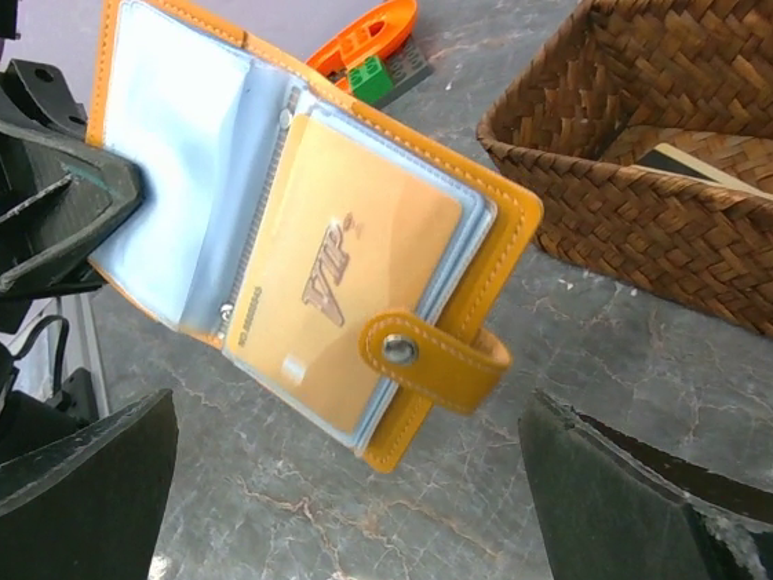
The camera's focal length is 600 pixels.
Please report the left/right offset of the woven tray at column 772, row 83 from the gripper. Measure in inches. 6.9 in right
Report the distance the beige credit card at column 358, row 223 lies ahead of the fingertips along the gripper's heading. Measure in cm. approx. 4.3 cm
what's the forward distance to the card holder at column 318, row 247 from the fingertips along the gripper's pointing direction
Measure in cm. approx. 4.6 cm
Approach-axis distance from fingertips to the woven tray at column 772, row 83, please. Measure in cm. approx. 15.3 cm
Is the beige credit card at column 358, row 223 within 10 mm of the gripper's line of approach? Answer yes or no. no
